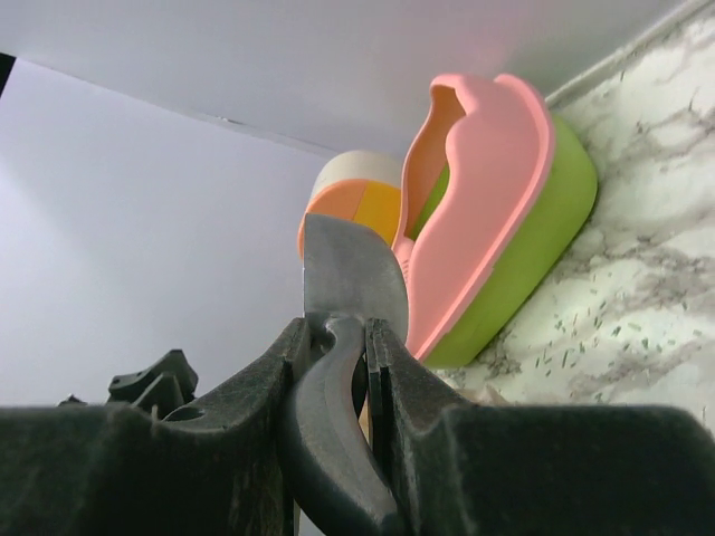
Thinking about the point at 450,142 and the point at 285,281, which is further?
the point at 285,281

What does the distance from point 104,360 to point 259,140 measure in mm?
585

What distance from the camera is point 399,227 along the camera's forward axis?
2.310 feet

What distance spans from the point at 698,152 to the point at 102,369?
1.038 m

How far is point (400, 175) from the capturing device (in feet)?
2.459

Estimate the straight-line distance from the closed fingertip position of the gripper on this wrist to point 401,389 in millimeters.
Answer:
66

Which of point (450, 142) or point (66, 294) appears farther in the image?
point (66, 294)

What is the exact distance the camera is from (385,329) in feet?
0.419

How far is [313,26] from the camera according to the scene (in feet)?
1.941

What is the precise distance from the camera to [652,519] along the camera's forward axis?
2.9cm

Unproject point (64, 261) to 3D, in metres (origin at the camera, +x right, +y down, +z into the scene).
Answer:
(-0.624, -0.017, 0.920)

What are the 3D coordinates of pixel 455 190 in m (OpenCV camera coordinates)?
(0.089, -0.074, 0.408)

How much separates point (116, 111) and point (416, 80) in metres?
0.695

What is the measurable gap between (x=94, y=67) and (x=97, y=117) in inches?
4.08

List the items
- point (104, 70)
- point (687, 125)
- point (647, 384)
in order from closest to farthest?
point (647, 384), point (687, 125), point (104, 70)

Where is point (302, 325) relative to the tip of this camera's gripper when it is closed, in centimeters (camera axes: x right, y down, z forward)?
(-1.0, -0.2, -2.1)

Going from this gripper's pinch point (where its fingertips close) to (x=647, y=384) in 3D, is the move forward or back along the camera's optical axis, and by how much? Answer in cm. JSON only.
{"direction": "forward", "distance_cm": 16.4}

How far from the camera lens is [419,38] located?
55.7cm

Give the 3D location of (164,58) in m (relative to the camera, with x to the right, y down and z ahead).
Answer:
(-0.352, -0.382, 0.786)

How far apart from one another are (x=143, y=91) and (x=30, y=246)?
0.405 metres

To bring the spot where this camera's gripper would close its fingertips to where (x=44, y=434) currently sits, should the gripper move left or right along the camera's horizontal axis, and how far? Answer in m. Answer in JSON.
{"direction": "left", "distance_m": 0.016}

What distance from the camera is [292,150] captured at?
1020 millimetres

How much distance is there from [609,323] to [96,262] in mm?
957

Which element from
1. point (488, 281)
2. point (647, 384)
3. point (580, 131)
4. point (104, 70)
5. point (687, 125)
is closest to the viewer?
point (647, 384)

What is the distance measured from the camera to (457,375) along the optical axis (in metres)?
0.595

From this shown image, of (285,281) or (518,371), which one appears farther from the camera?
(285,281)

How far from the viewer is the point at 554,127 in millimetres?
394
